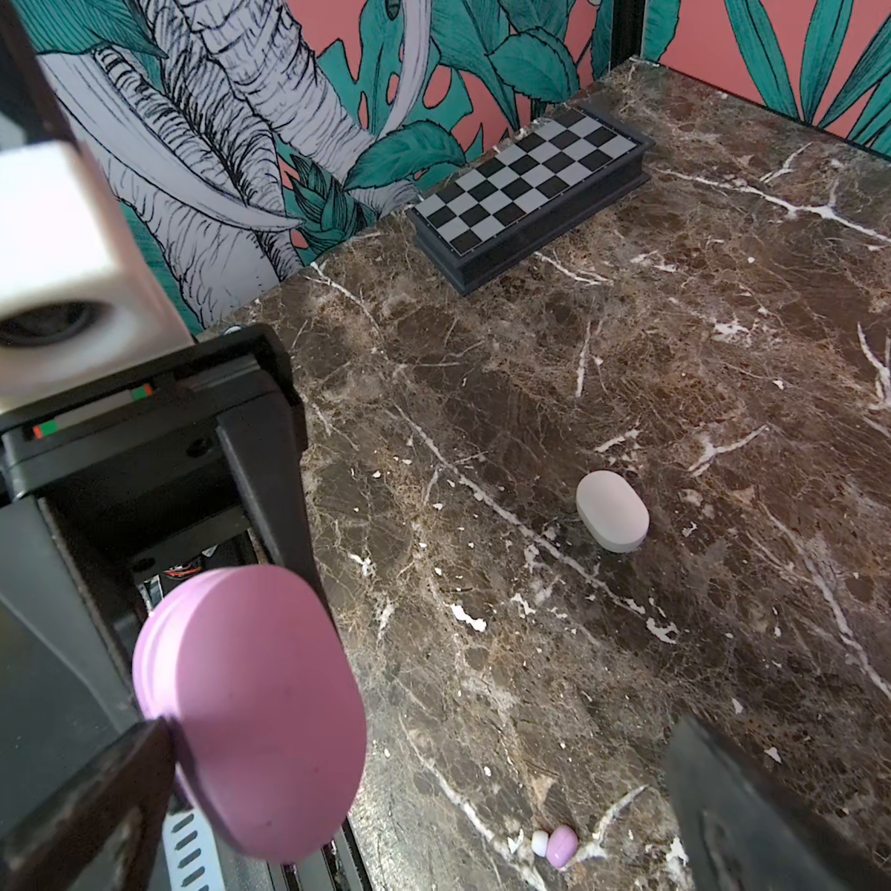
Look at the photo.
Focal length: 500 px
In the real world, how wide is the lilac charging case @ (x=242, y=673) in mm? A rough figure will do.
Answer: 39
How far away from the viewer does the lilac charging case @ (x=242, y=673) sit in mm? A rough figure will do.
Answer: 104
